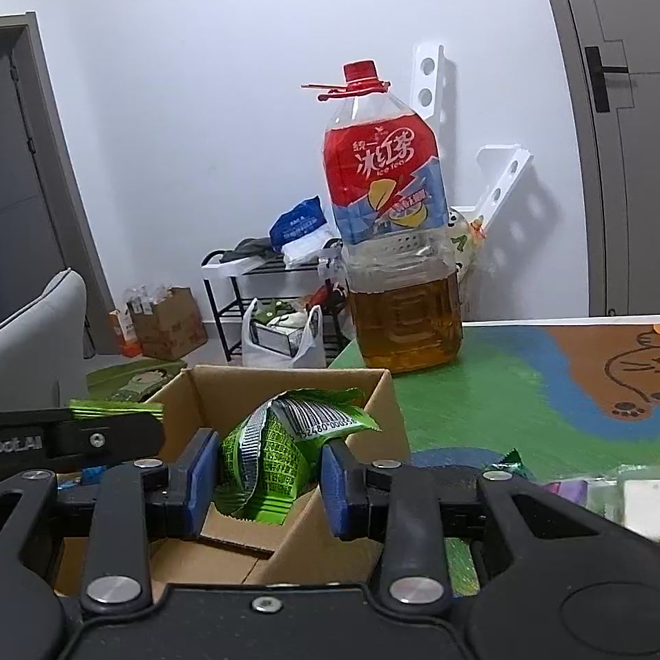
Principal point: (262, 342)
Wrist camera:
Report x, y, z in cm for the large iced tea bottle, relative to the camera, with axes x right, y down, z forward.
(9.7, -14.6, 41.7)
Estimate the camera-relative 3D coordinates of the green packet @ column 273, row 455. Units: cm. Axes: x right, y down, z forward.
(0.2, 3.5, 13.0)
